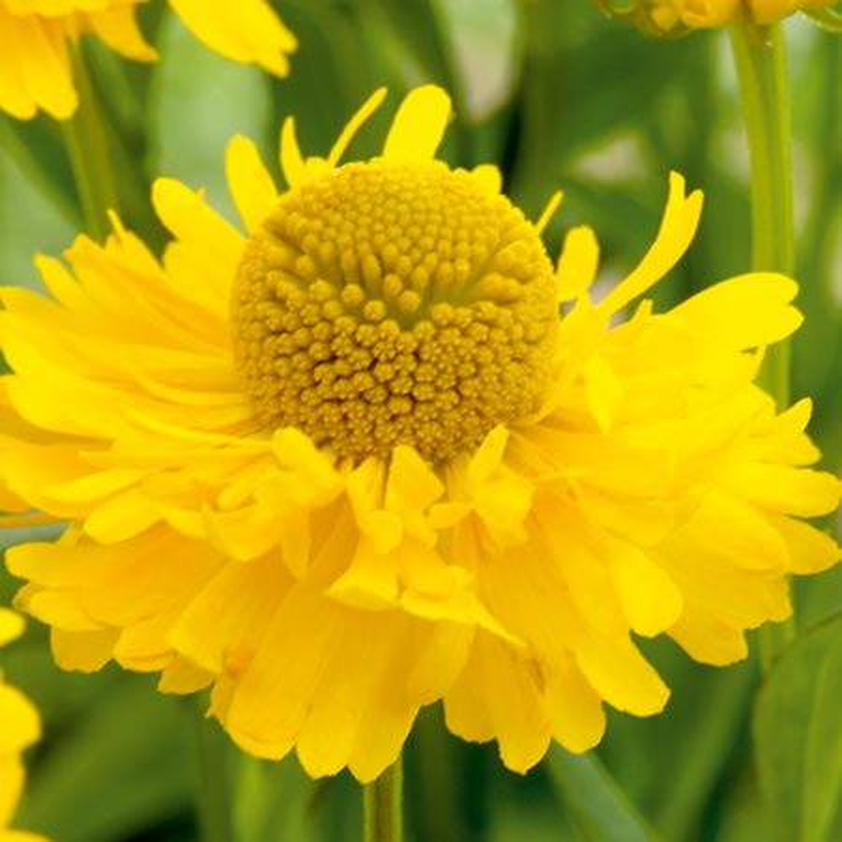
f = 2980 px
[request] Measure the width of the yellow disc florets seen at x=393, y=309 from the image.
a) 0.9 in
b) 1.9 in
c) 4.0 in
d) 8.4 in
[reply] a
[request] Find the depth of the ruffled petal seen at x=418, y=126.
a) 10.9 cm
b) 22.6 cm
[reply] b
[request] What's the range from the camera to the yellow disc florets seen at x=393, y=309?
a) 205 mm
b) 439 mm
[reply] a
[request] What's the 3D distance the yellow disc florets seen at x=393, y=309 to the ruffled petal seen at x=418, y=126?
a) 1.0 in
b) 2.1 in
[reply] a
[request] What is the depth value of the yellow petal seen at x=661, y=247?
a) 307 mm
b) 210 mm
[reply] b
